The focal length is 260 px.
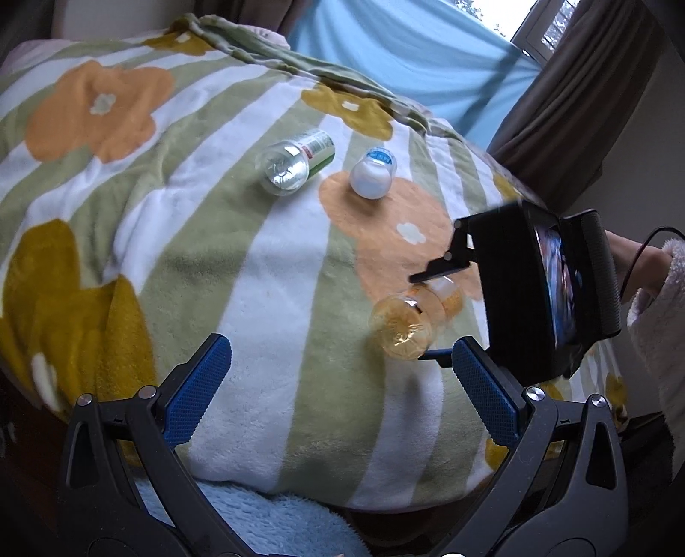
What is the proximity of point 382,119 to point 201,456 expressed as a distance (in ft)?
2.310

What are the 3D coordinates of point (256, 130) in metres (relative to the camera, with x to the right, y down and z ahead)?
(-0.131, -0.206, 0.350)

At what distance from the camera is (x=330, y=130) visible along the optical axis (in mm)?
458

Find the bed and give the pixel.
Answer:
(274,266)

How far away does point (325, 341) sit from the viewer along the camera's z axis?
0.212 metres

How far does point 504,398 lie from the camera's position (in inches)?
2.55

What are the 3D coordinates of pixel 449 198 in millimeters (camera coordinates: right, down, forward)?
(213, -137, 488)

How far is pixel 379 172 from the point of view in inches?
13.68

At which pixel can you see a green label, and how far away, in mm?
(319, 156), 309 mm

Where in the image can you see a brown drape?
[570,99]

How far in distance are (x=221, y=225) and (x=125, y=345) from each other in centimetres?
13.8

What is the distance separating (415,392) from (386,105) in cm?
69.9

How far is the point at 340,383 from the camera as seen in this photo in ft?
0.641

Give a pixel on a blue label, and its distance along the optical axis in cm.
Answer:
(381, 156), 35.4 cm

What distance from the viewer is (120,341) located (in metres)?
0.130

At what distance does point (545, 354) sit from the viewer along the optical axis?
92 millimetres

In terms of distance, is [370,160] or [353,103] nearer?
[370,160]

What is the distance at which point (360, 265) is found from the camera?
0.925 feet

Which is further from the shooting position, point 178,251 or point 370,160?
point 370,160

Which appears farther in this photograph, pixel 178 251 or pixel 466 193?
pixel 466 193

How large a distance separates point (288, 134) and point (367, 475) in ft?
1.491

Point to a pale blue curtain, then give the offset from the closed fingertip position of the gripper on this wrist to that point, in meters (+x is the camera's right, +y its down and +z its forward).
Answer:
[411,56], offset (0.280, -0.889, 0.669)
